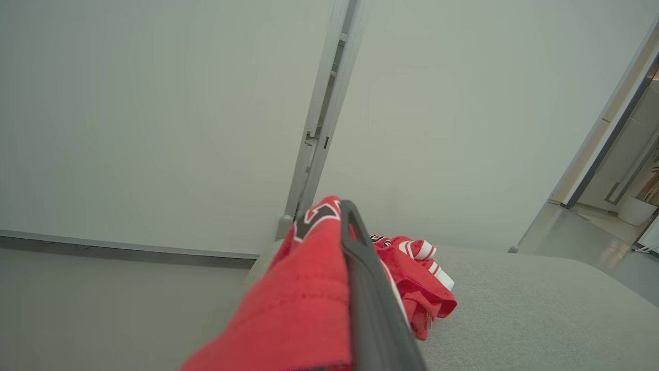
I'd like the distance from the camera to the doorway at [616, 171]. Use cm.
317.9cm.
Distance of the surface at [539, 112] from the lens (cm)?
83.7cm.
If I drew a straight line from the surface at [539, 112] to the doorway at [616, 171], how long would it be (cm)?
385.6cm.
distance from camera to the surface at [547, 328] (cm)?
42.6cm.
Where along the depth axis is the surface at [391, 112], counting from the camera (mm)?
728mm.
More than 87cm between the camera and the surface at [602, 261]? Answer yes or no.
Yes.
